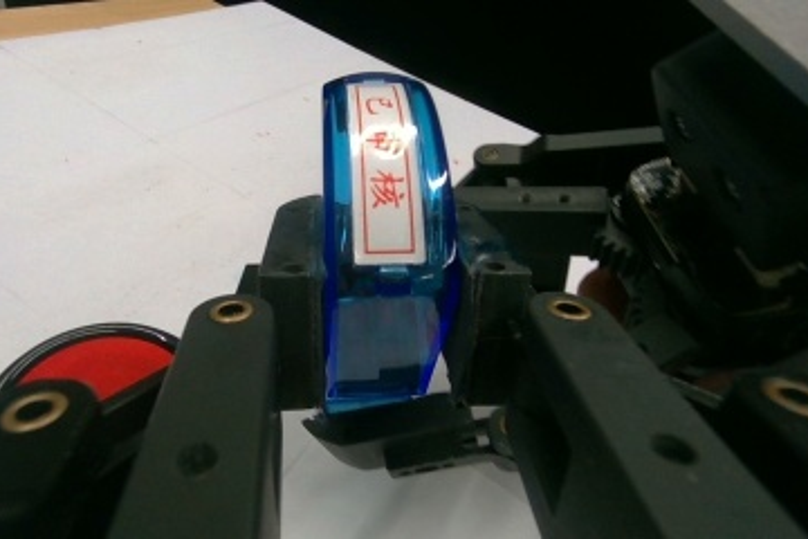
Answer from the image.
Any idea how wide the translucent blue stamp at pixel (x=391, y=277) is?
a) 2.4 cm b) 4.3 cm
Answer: a
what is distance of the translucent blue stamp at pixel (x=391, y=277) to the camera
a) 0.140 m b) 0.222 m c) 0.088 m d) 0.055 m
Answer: c
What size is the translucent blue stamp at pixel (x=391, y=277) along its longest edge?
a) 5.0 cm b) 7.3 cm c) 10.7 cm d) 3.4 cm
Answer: b
